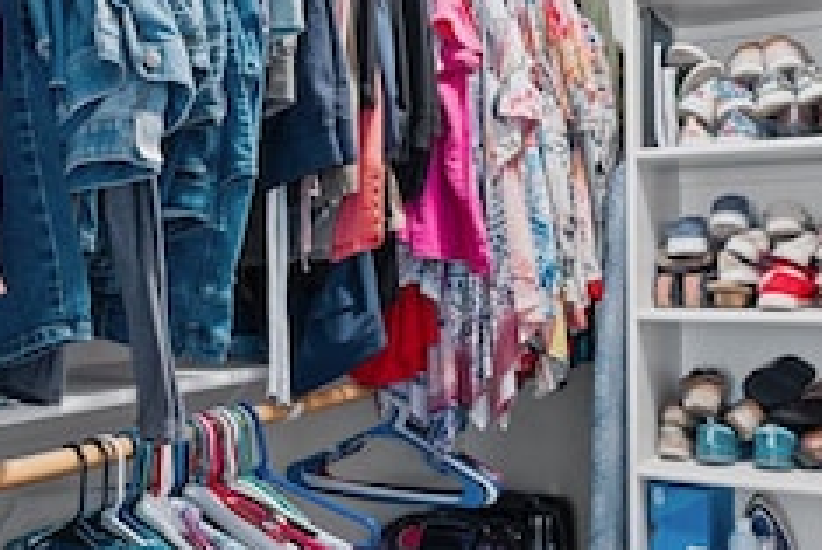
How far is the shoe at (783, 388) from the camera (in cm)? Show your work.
Opposite edges: (741, 384), (815, 384)
Physical size parallel to the image plane ≈ 18.0 cm
Size in pixels = 815 − 741 = 74 px
Focal length ≈ 950 px
Distance from the camera = focal length × physical size ÷ size in pixels = 950 × 18.0 ÷ 74 = 231.1 cm
